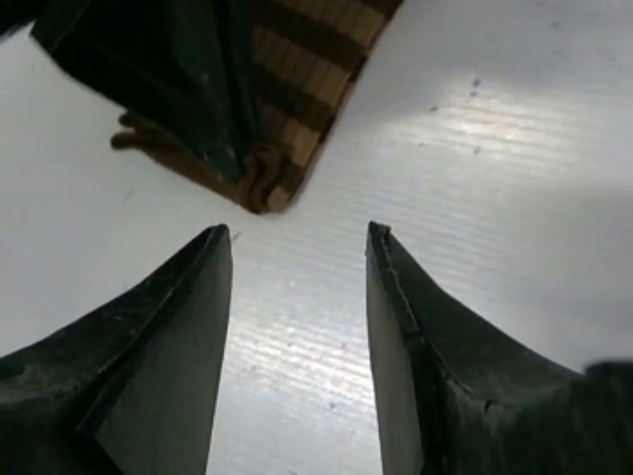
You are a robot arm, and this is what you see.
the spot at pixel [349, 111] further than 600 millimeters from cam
No
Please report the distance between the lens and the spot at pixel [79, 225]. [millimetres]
About 315 millimeters
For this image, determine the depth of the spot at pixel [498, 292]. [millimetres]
About 228 millimeters
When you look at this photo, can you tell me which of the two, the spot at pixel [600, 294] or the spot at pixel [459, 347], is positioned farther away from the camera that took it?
The spot at pixel [600, 294]
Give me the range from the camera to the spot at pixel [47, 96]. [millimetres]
About 332 millimeters
